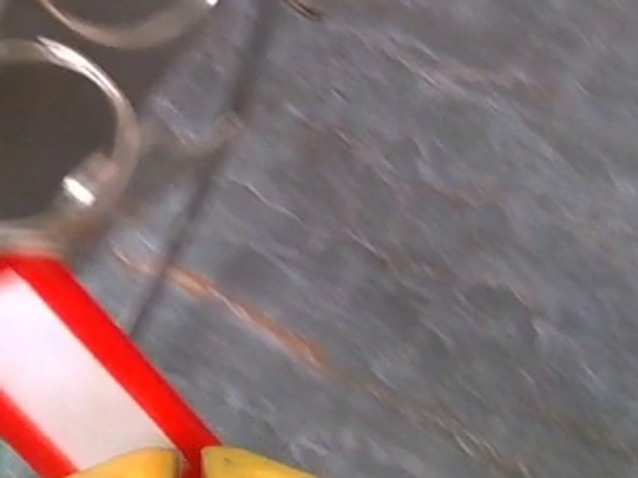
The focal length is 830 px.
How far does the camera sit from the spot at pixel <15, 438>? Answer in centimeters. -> Maybe 9.0 cm.
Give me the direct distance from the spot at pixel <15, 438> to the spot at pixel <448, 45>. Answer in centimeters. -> Looks like 18.3 cm.
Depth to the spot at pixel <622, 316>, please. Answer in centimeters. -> The camera is 21.2 cm from the spot at pixel <622, 316>.
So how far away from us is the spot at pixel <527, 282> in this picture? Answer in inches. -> It's roughly 8.5 in from the lens.
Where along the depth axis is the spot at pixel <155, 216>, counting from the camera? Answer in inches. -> Looks like 8.8 in.
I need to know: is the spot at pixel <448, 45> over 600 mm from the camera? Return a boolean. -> False
